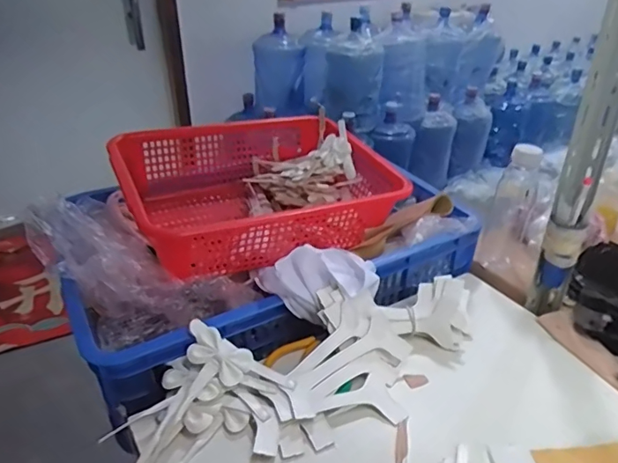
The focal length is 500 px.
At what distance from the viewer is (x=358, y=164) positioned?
2.984 ft

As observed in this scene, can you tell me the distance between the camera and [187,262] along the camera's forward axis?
0.696 meters

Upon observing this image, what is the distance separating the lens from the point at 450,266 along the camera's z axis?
78.2cm

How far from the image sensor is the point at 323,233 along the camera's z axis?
29.86 inches

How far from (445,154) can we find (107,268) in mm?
2084

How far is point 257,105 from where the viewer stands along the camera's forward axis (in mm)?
2280

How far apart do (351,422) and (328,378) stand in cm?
5.3

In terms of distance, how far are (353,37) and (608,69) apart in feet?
5.063

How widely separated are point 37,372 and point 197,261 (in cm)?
102.7

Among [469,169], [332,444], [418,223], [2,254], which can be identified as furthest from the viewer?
[469,169]

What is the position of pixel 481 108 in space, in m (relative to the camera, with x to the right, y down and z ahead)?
(0.846, -0.602, 2.457)

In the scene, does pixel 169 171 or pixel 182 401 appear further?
pixel 169 171

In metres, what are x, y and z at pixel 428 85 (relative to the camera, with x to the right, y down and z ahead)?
(0.545, -0.663, 2.281)

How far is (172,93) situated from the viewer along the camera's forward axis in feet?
8.979

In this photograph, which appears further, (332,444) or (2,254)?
(2,254)

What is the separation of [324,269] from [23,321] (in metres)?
1.489

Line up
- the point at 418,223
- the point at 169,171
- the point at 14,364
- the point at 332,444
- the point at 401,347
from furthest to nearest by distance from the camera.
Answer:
the point at 14,364 > the point at 169,171 > the point at 418,223 > the point at 401,347 > the point at 332,444

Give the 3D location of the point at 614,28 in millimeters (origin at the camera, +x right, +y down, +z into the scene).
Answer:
(328, -218, 539)

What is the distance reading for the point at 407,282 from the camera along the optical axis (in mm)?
749

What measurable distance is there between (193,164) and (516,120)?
2131mm

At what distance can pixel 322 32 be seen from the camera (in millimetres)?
2216

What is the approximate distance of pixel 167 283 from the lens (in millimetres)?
639
